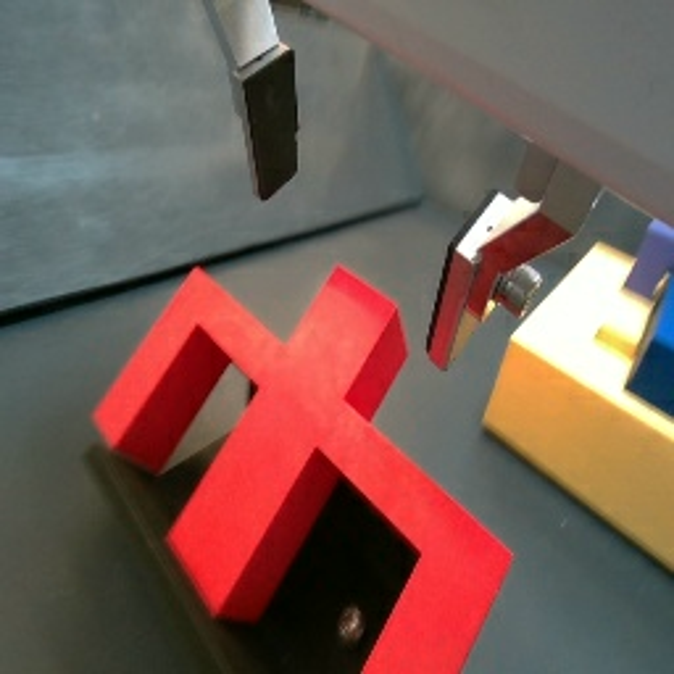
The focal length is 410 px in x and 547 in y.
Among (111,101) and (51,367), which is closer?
(51,367)

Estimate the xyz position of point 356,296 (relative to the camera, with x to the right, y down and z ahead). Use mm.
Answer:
(10, -11, 156)

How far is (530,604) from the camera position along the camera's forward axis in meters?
0.19

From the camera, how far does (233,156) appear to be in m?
0.39

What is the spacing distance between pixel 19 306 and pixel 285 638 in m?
0.23

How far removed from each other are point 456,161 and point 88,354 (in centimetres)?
47.1

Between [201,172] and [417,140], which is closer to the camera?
[201,172]

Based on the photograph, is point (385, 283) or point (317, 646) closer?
point (317, 646)

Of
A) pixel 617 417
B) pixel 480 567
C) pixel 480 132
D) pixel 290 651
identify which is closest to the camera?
pixel 480 567

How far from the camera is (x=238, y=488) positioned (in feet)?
0.47

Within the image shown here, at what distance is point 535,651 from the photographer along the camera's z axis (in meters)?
0.17

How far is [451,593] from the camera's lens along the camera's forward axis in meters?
0.11

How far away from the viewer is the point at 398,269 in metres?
0.42

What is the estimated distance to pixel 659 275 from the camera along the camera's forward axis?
12.12 inches

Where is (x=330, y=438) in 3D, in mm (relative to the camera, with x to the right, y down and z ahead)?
(0, 26, 139)

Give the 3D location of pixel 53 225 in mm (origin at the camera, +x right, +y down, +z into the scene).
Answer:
(-188, -57, 278)

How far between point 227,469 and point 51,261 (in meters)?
0.21

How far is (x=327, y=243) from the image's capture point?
17.00 inches

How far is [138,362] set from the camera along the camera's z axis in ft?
0.59

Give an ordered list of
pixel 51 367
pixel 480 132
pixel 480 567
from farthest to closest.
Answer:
pixel 480 132, pixel 51 367, pixel 480 567

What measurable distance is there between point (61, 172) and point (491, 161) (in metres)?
0.46

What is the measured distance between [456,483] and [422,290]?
0.619 feet

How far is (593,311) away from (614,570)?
13.4cm
